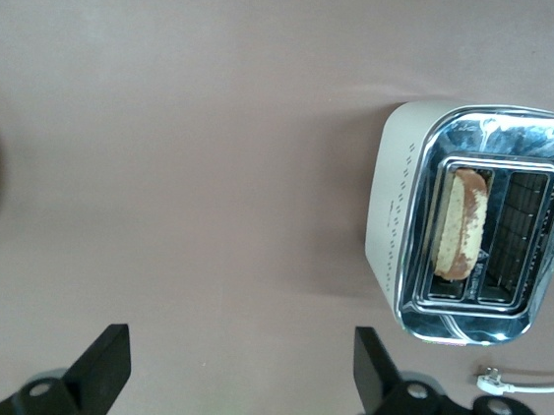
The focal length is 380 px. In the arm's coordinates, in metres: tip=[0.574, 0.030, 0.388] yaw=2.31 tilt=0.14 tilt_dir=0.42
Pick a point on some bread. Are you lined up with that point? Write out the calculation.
Bread: at (463, 207)
Spot straight below the gripper: (272, 170)
Offset right in the picture ≈ 0.175 m
Offset up in the picture ≈ 0.005 m (measured in the arm's xy plane; from this camera angle, the point appears below the landing spot)
Picture right, in the arm's axes = (cos(yaw), sin(yaw)) = (cos(2.31), sin(2.31)) = (-0.674, 0.739)
Picture up, in the arm's axes = (-sin(yaw), cos(yaw)) = (-0.739, -0.674)
Move = offset right × picture right + offset up × picture up = 0.175 × (-0.674, 0.739) + 0.005 × (-0.739, -0.674) = (-0.122, 0.126) m
New position = tip + move = (0.574, 0.030) + (-0.122, 0.126) = (0.452, 0.156) m
Distance to move = √((-0.122)² + 0.126²) = 0.175 m
Lined up (within 0.02 m)? 0.175 ≥ 0.02, so no
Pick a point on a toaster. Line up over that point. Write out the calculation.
Toaster: at (525, 150)
Spot straight below the gripper: (272, 170)
Offset right in the picture ≈ 0.238 m
Offset up in the picture ≈ 0.049 m
Picture right, in the arm's axes = (cos(yaw), sin(yaw)) = (cos(2.31), sin(2.31)) = (-0.674, 0.739)
Picture up, in the arm's axes = (-sin(yaw), cos(yaw)) = (-0.739, -0.674)
Move = offset right × picture right + offset up × picture up = 0.238 × (-0.674, 0.739) + 0.049 × (-0.739, -0.674) = (-0.197, 0.143) m
New position = tip + move = (0.574, 0.030) + (-0.197, 0.143) = (0.377, 0.173) m
Distance to move = √((-0.197)² + 0.143²) = 0.243 m
Lined up to begin with (within 0.02 m)? 0.243 ≥ 0.02, so no
